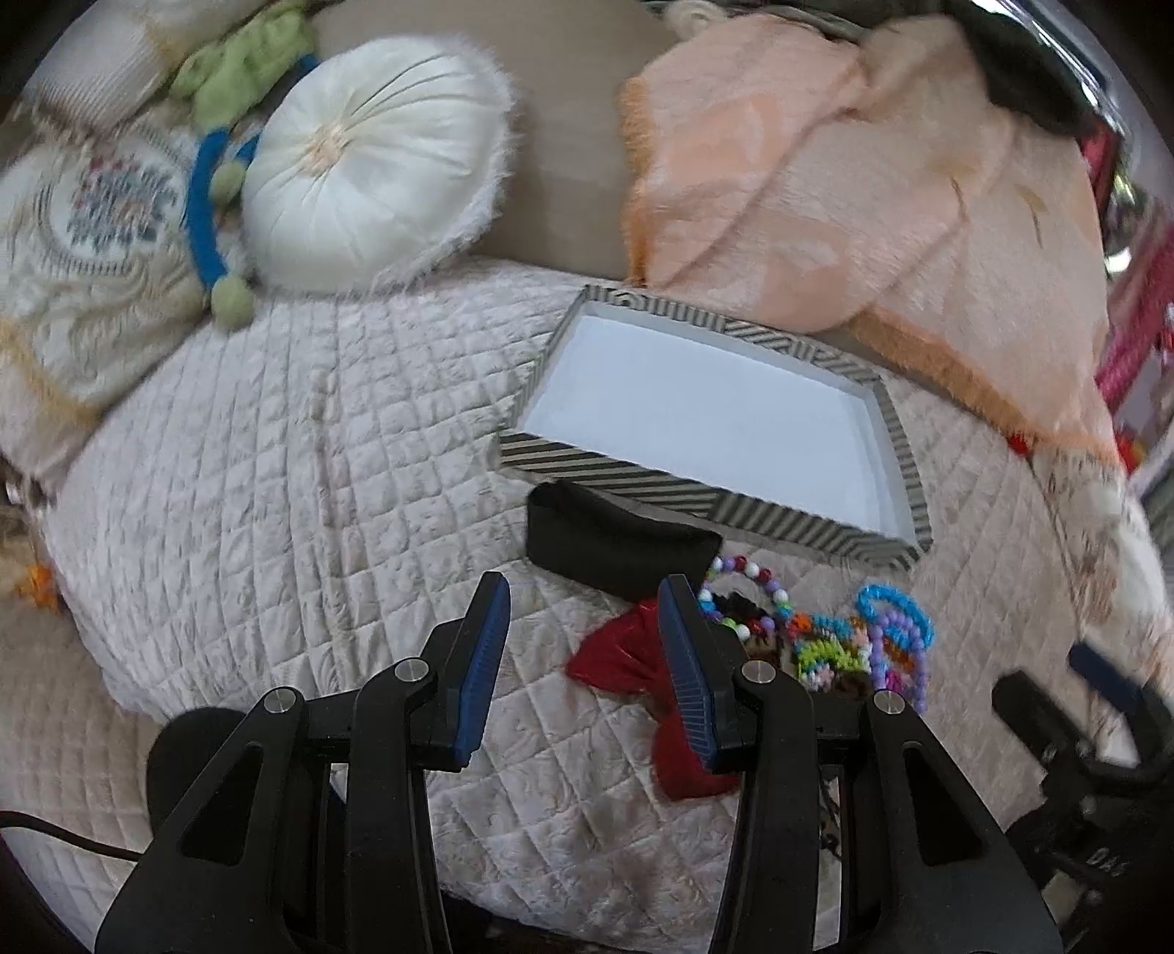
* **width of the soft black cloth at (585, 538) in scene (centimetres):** 4.7
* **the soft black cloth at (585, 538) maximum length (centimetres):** 9.9
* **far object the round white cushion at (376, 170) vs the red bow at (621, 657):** round white cushion
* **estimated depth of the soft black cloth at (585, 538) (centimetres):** 23.7
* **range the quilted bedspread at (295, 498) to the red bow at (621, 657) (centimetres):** 23.9
